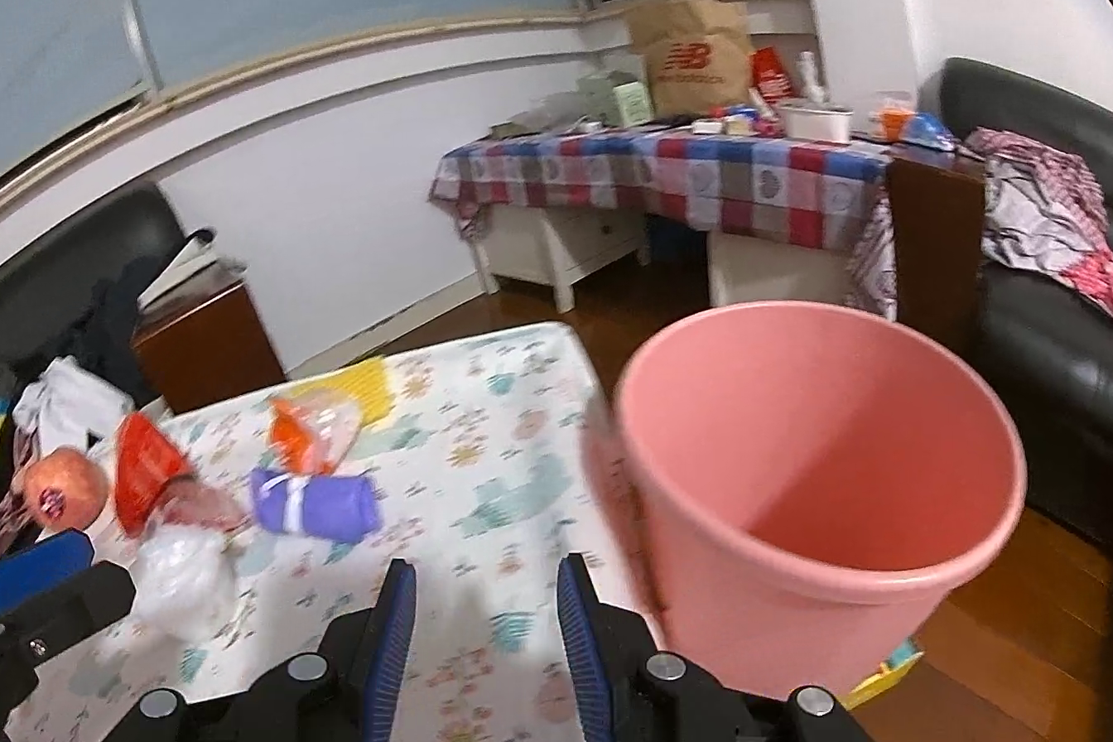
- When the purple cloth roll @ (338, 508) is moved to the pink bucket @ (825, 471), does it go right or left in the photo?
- Right.
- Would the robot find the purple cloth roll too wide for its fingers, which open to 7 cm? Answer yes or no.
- No.
